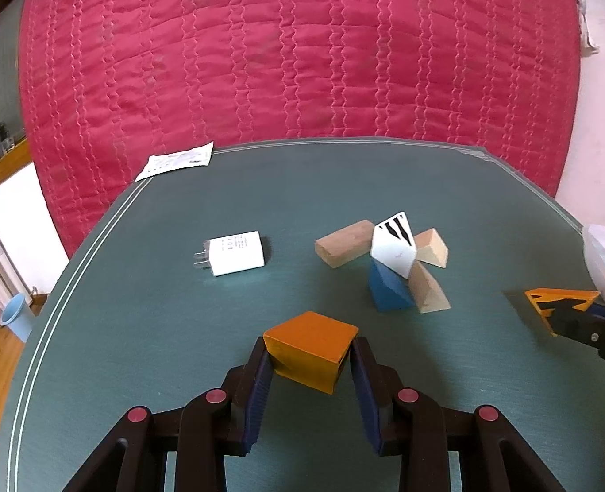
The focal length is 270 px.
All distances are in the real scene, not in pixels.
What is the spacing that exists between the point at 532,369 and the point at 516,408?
0.121 feet

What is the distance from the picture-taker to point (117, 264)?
0.803 feet

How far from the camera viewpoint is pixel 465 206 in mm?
309

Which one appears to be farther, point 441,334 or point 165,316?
point 165,316

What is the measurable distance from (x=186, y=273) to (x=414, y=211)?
0.251m

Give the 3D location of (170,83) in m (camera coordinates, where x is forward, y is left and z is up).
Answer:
(0.458, 0.281, 0.353)

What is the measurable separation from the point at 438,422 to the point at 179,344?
6.59 inches

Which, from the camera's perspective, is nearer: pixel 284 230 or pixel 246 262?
pixel 246 262

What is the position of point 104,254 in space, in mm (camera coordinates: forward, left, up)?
(261, 234, -4)

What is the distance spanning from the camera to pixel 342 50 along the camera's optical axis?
46.4cm

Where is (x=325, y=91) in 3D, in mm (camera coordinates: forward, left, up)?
(516, -45, 330)

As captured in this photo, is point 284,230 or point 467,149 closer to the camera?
point 284,230

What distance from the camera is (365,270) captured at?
21.9 cm

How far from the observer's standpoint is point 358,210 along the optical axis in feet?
0.979

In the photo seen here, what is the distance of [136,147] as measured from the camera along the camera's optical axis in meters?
0.517

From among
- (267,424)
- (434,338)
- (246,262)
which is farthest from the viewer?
(246,262)

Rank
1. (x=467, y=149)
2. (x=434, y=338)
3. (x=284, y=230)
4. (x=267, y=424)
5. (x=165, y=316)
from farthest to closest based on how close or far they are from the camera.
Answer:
1. (x=467, y=149)
2. (x=284, y=230)
3. (x=165, y=316)
4. (x=434, y=338)
5. (x=267, y=424)

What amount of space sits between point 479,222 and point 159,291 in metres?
0.349

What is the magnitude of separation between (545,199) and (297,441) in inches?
21.43

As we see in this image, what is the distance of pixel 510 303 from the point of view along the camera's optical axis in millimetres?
180

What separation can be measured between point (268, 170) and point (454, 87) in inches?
20.15

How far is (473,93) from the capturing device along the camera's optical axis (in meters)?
0.513

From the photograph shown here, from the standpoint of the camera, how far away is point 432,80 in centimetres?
50.4
